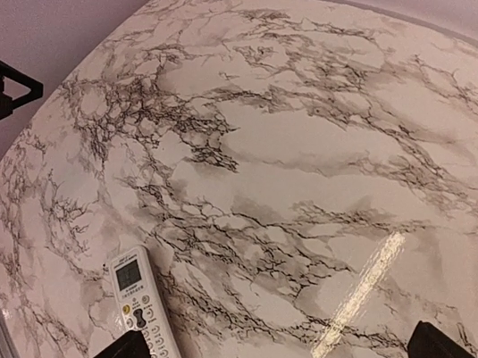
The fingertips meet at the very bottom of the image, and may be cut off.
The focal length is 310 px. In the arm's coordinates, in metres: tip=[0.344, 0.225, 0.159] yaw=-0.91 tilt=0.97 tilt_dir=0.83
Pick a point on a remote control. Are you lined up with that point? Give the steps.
Remote control: at (138, 301)
Where the gripper would land if it went straight down: (322, 344)
Error right in the image ≈ -0.162 m
Error up in the image ≈ 0.032 m
Image right, in the arm's axes = (cos(yaw), sin(yaw)) = (cos(-0.91), sin(-0.91)) = (0.614, -0.790)
Image up, in the arm's axes = (-sin(yaw), cos(yaw)) = (0.790, 0.614)
Move = error right * image right + error up * image up = -0.162 * (0.614, -0.790) + 0.032 * (0.790, 0.614) = (-0.074, 0.148) m
New position = tip + move = (0.344, 0.225) + (-0.074, 0.148) = (0.270, 0.373) m
Length of the move = sqrt((-0.074)^2 + 0.148^2) = 0.165 m
Lined up (within 0.02 m)? 0.165 >= 0.02, so no
